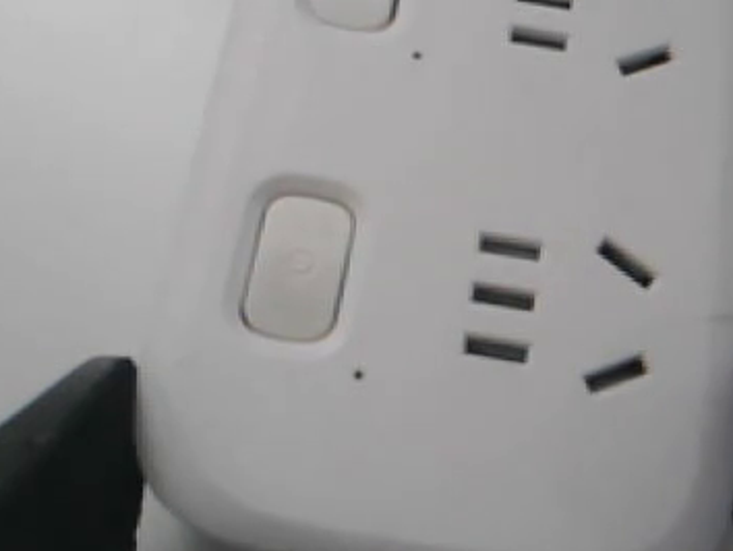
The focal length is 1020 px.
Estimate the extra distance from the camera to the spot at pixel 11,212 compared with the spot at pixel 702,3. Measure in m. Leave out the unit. 0.027
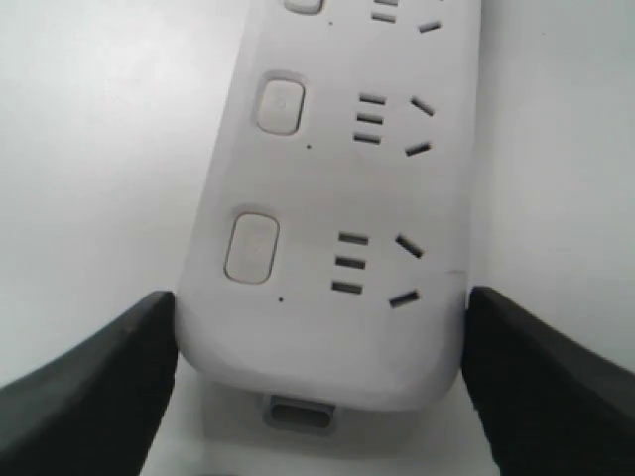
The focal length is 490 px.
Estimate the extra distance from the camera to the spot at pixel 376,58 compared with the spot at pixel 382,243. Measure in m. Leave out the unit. 0.021
